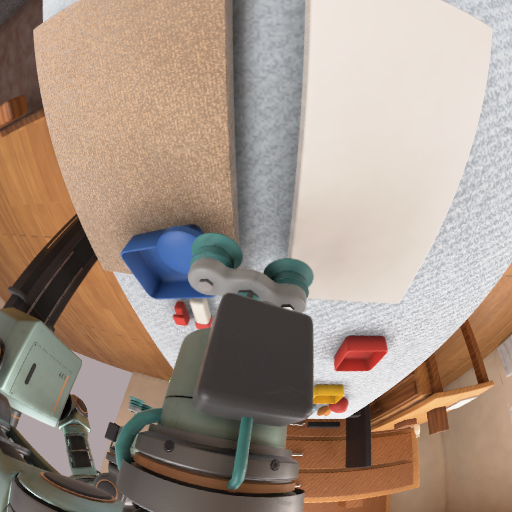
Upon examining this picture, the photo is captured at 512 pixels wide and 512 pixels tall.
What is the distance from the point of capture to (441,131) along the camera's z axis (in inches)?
5.04

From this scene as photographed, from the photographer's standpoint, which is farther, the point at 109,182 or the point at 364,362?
the point at 364,362

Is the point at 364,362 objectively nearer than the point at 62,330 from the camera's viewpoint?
Yes

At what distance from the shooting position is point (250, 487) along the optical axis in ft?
0.156

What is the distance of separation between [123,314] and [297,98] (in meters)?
2.723

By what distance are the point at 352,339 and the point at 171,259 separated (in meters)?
0.346

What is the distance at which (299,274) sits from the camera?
0.473 ft

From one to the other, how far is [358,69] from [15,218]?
2.897 metres

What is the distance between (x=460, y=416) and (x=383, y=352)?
447.7cm

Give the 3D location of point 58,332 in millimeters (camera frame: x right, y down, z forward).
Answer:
(-3792, 1469, 3489)

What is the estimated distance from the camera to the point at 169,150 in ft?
0.665

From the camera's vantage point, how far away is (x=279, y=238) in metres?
0.291

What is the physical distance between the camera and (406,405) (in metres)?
1.471

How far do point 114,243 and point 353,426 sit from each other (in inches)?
97.19

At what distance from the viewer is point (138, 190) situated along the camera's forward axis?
235 millimetres

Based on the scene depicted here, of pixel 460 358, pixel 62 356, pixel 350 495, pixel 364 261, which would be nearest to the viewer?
pixel 364 261

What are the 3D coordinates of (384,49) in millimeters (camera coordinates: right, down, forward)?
(82, -131, 102)

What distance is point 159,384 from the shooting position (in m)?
3.709

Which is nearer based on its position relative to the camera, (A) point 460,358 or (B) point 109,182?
(B) point 109,182

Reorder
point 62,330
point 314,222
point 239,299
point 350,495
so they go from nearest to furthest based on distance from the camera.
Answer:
point 239,299
point 314,222
point 350,495
point 62,330

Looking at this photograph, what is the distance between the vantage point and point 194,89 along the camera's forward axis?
164mm

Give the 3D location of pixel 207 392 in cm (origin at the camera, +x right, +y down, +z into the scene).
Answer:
(-1.2, 3.3, 5.2)

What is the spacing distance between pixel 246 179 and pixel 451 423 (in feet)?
16.621
